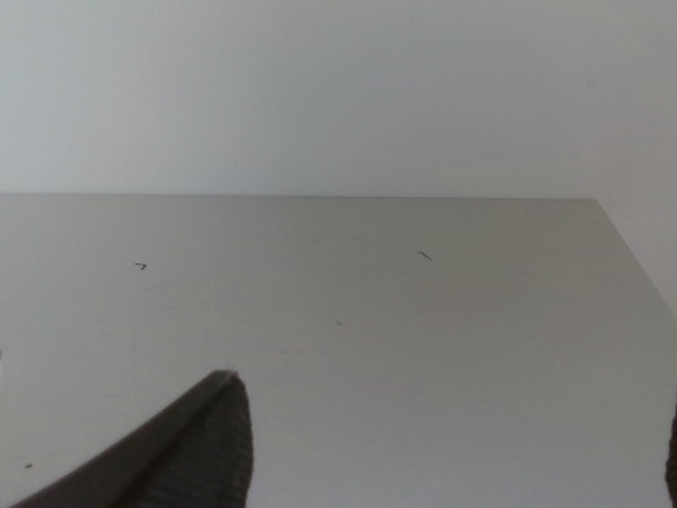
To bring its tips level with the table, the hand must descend 17.4 cm.
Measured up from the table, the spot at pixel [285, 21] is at 16.5 cm.
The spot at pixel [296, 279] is 0.0 cm above the table.
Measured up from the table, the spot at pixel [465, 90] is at 10.9 cm.
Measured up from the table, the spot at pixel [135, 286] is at 0.0 cm.
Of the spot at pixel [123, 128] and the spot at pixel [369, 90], the spot at pixel [369, 90] is higher.
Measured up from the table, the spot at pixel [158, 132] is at 6.6 cm.
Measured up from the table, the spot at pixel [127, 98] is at 9.7 cm.
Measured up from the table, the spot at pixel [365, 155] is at 4.6 cm.
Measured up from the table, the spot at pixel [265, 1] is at 18.1 cm.
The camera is 25.3 cm above the table.
